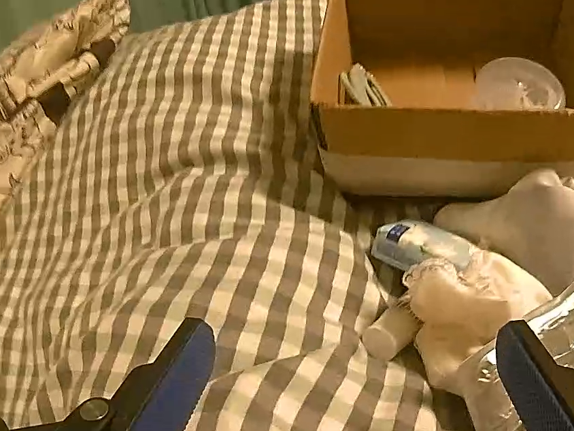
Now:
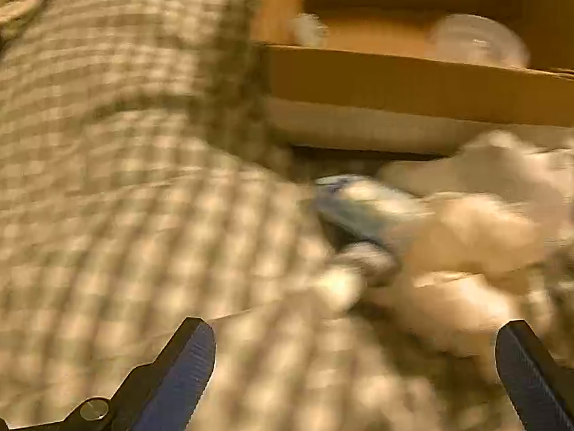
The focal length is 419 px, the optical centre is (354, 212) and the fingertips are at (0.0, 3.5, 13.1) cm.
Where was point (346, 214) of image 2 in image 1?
[401, 259]
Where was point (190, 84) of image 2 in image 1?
[251, 140]
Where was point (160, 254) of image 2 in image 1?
[229, 304]
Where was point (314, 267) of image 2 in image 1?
[373, 310]
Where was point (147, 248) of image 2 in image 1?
[217, 298]
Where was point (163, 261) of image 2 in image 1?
[233, 309]
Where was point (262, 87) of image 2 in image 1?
[319, 141]
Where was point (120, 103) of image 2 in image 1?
[185, 160]
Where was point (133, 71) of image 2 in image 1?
[196, 129]
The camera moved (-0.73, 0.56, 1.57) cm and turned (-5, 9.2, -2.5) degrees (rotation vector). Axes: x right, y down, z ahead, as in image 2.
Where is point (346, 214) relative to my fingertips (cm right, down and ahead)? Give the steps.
In image 1: (401, 259)
Lens distortion: too large to triangulate
Estimated depth: about 23.0 cm
Right of the camera = (x - centre x) * depth / focal length = (346 - 354) * 23.0 / 419 = -0.4 cm
Down from the camera = (y - centre y) * depth / focal length = (214 - 212) * 23.0 / 419 = 0.1 cm
From the fingertips = (right, down, depth) - fingertips = (-0.4, 0.1, 23.0) - (0.0, 3.5, 13.1) = (-0.4, -3.4, 9.9) cm
If I closed now, would that point be between the fingertips? no
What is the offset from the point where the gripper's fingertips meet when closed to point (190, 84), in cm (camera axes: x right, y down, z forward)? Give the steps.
In image 1: (251, 140)
Lens distortion: too large to triangulate
Estimated depth: about 26.8 cm
Right of the camera: about -11.4 cm
Down from the camera: about -9.0 cm
From the fingertips = (right, down, depth) - fingertips = (-11.4, -9.0, 26.8) - (0.0, 3.5, 13.1) = (-11.4, -12.5, 13.7) cm
If I closed now, would that point be between the fingertips? no
